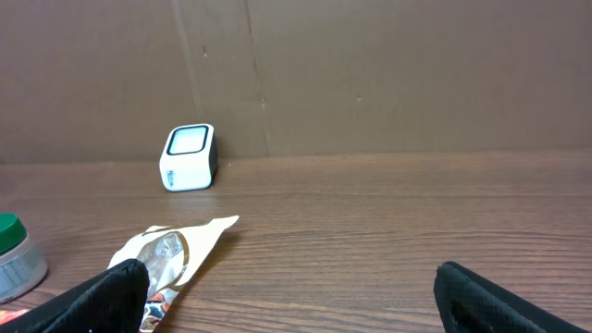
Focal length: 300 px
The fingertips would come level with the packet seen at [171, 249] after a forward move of nineteen centimetres.
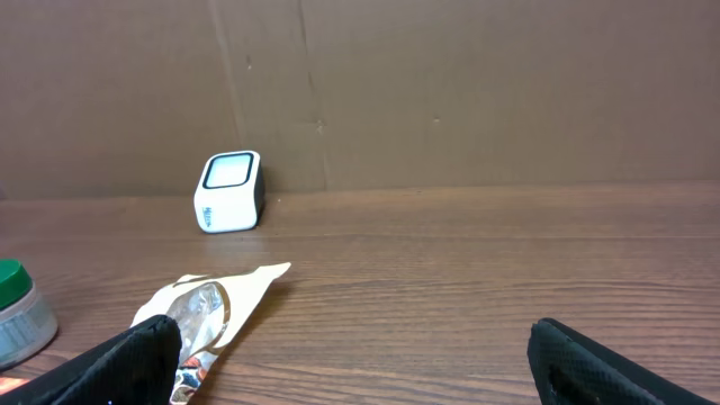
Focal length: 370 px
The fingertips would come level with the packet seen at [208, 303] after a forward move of nineteen centimetres.
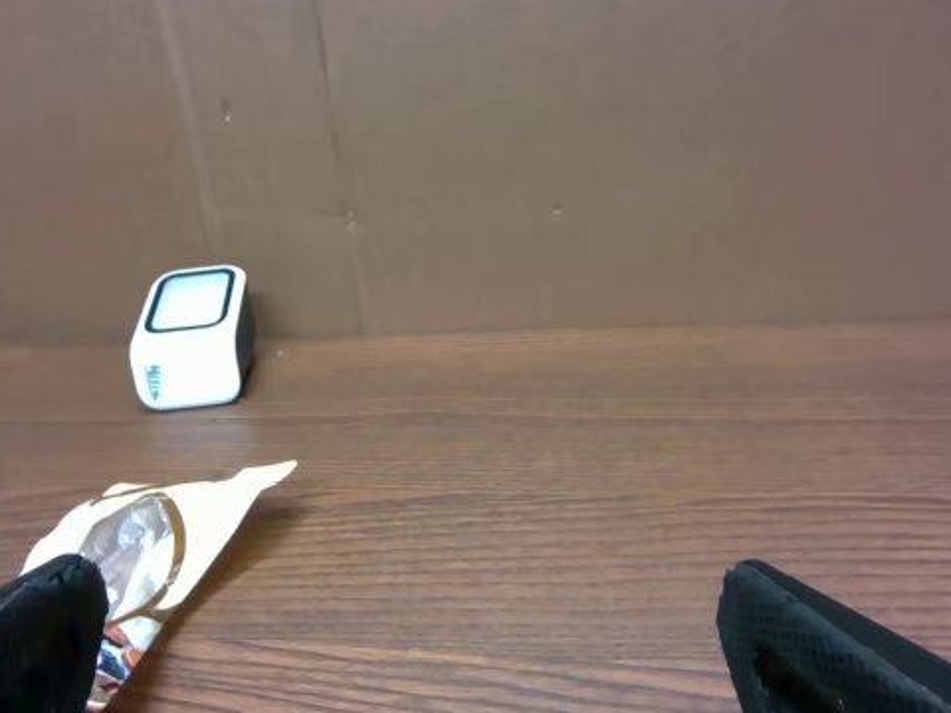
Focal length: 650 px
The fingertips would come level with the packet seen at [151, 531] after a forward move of nineteen centimetres.
